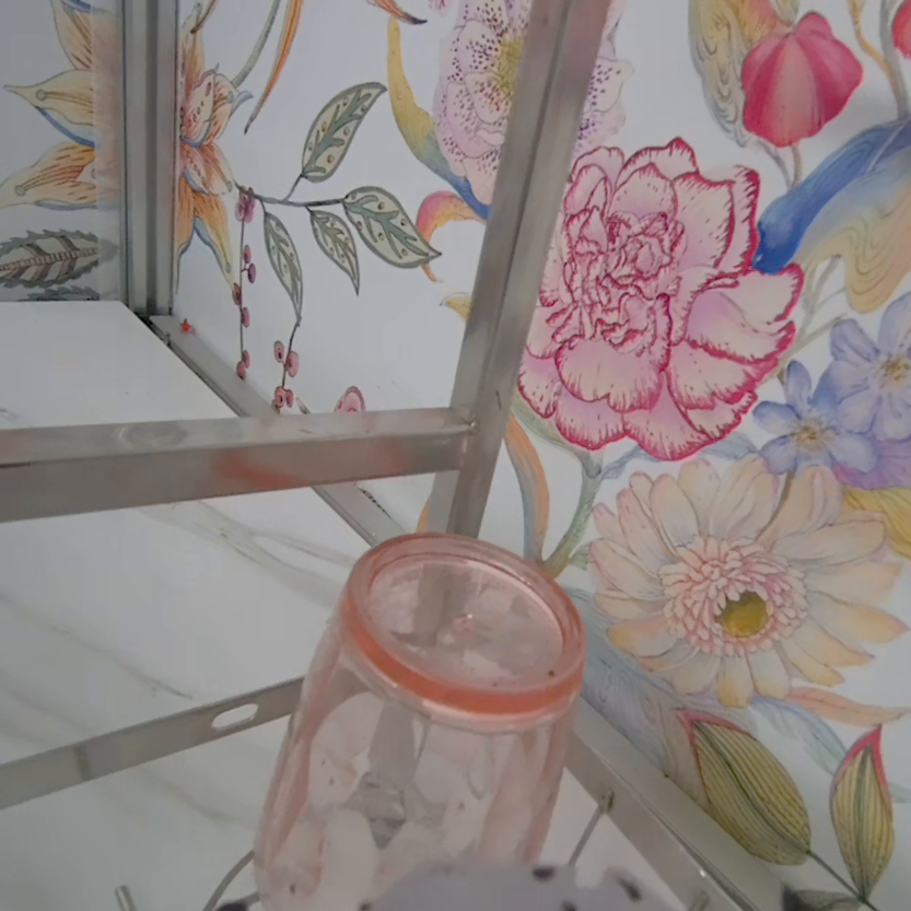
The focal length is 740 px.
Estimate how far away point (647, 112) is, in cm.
30.9
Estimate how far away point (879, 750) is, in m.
0.287
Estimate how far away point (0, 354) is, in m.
0.466
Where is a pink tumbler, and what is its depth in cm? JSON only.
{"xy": [423, 746], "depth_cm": 14.8}
